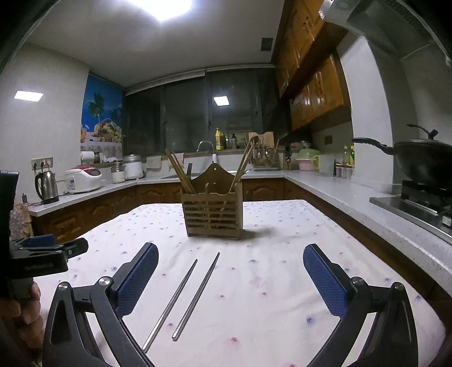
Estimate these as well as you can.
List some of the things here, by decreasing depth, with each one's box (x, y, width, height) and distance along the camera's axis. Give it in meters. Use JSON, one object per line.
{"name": "yellow bottle", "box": [215, 128, 8, 22], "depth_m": 1.924}
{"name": "wooden cutting board", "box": [249, 132, 26, 16], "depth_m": 1.818}
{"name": "white rice cooker", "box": [123, 154, 21, 26], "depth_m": 1.775}
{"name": "brown wooden utensil basket", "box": [181, 163, 62, 76], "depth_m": 0.416}
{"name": "metal chopstick", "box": [172, 252, 48, 90], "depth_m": 0.147}

